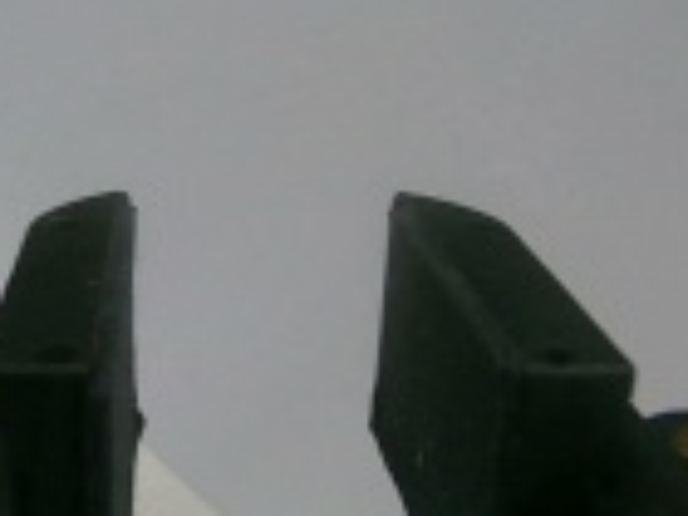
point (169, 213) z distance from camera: 31.1 cm
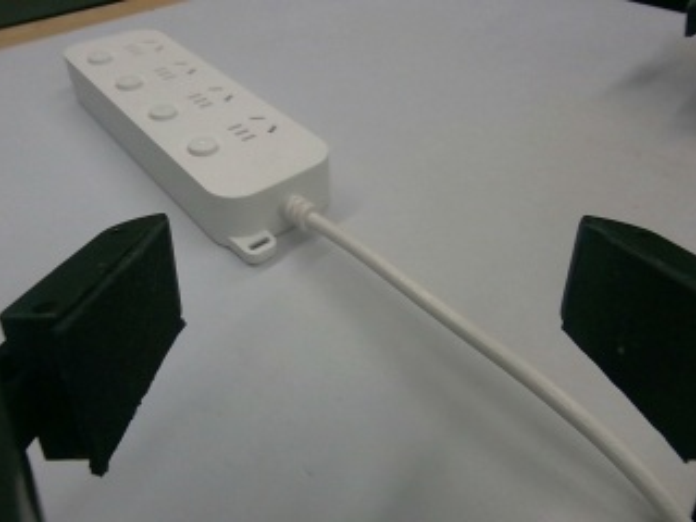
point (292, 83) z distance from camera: 35.4 cm
